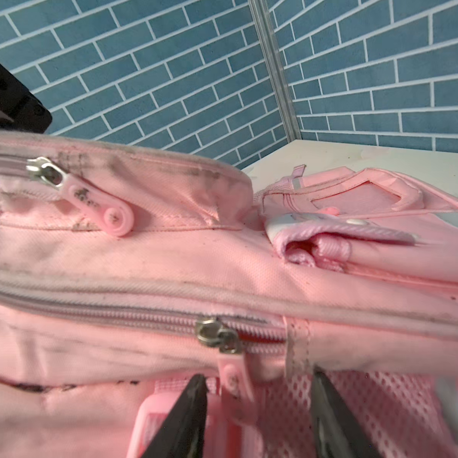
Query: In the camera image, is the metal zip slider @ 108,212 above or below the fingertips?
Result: Above
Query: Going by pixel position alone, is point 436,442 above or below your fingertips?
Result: Below
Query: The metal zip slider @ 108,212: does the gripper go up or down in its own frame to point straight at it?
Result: Up
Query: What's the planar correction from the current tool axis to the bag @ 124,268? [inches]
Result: Left 2.0 in, then up 1.2 in
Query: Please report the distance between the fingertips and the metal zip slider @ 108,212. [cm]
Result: Around 8.8 cm
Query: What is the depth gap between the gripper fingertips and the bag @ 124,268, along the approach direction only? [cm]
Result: Around 2.6 cm
